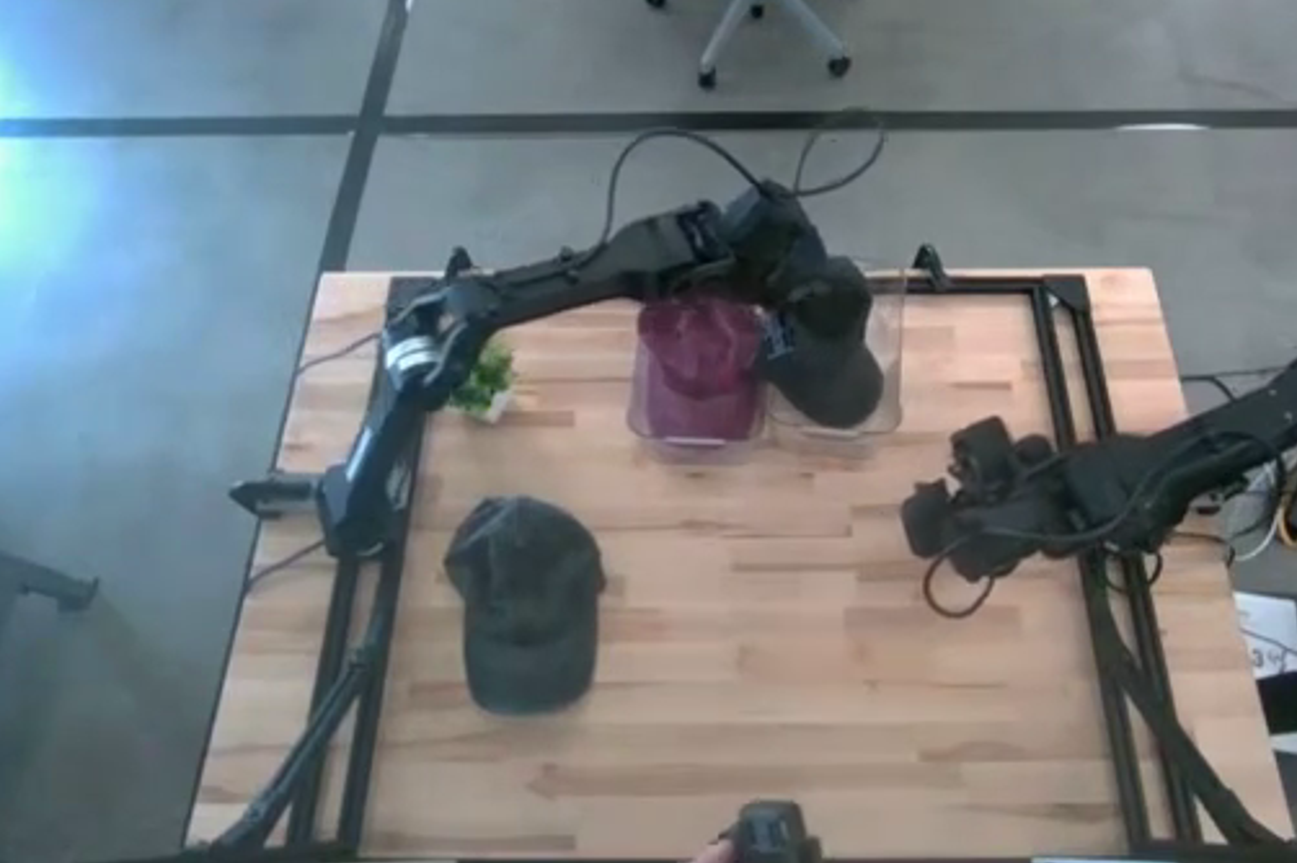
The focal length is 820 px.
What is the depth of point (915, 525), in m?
0.817
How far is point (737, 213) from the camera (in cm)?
77.2
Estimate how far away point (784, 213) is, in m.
0.772
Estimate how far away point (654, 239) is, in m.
0.764
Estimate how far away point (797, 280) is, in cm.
85.1
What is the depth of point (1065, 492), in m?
0.707
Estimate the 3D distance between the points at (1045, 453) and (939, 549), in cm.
15.7
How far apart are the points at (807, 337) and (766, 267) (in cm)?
8.8
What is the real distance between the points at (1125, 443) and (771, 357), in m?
0.362
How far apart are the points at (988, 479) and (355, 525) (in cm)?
67.7
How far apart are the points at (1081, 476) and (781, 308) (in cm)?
36.1
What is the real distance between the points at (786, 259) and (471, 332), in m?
0.329
